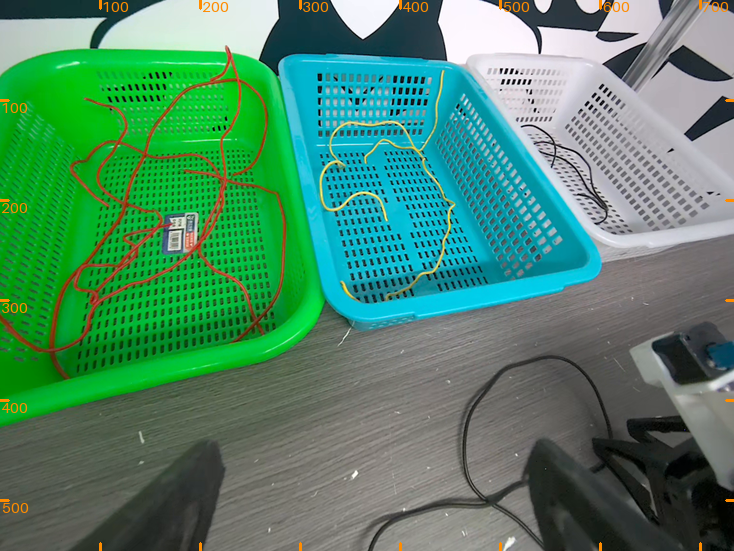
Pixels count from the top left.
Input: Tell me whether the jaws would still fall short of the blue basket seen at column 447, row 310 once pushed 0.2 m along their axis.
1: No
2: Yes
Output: 1
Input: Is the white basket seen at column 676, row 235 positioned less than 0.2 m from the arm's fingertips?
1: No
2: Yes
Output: 1
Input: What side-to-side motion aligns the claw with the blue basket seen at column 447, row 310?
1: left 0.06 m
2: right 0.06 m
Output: 2
